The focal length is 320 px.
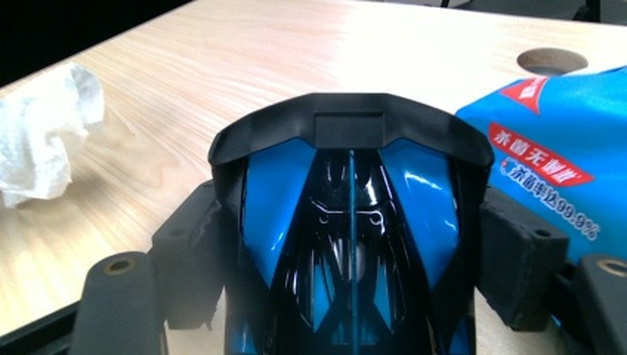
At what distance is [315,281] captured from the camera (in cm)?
7.4

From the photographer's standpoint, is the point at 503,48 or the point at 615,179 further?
the point at 503,48

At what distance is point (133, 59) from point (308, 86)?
26.7cm

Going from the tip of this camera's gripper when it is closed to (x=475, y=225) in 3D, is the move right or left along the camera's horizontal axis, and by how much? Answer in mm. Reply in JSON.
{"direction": "right", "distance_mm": 29}

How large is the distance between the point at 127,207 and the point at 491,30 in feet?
1.202

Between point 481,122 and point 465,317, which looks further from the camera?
point 481,122

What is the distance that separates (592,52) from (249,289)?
1.119 ft

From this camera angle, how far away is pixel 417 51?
12.42 inches

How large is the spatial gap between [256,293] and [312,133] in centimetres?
3.8

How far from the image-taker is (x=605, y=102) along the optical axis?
0.391 feet

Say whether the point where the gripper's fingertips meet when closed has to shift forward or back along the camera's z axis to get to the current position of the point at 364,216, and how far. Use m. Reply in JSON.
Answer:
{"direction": "back", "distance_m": 0.039}

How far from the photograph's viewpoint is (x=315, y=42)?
367 millimetres

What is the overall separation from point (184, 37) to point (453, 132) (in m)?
0.468

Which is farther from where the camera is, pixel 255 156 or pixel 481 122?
pixel 481 122

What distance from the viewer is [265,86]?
1.030 feet

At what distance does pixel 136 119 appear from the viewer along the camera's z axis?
12.20 inches

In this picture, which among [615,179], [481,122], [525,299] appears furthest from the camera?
[481,122]

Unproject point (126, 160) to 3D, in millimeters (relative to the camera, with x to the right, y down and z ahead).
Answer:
(-155, -14, 265)

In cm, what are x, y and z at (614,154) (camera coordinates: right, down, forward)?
(10.7, -0.8, 11.3)

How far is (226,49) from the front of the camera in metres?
0.392

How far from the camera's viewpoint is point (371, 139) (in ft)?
0.232

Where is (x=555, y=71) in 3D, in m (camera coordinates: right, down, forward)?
(0.213, -0.092, 0.280)

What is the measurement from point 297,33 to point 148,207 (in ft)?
0.914

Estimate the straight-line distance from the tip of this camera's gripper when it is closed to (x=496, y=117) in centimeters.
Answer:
9.0

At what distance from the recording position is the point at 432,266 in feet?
0.234

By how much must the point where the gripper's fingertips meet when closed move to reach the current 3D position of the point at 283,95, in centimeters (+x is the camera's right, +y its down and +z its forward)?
(-3.6, -8.2, 18.5)

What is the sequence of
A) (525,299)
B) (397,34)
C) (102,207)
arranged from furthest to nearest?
(397,34), (102,207), (525,299)
